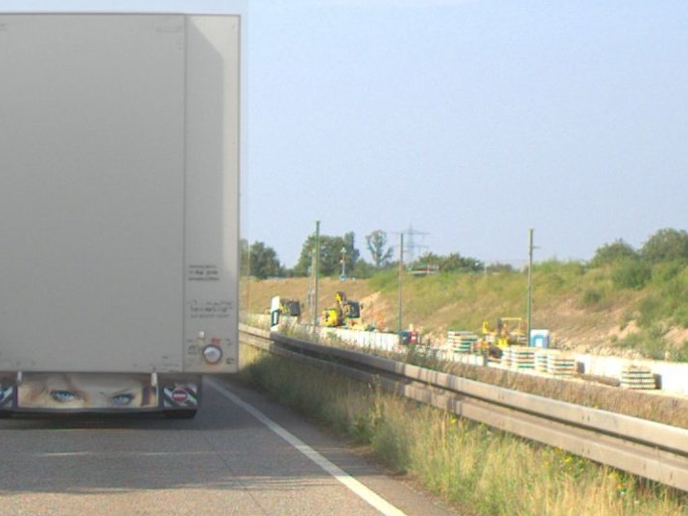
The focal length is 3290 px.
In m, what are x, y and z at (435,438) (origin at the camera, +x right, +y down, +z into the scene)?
(0.73, 1.45, 26.50)

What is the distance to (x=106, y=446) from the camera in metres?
30.1

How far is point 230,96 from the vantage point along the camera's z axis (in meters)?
32.8

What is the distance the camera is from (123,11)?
32747 millimetres

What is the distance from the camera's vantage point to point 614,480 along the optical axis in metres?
19.9

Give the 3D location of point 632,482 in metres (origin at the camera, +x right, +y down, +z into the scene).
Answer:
(1.71, 1.33, 19.65)

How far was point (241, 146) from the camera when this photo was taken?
32625mm

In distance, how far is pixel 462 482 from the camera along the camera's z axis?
23873 mm

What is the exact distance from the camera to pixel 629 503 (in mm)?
17571

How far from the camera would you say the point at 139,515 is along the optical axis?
2129cm

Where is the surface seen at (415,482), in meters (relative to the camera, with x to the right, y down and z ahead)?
(0.54, 1.69, 24.89)

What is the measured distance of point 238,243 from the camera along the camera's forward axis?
32988 millimetres
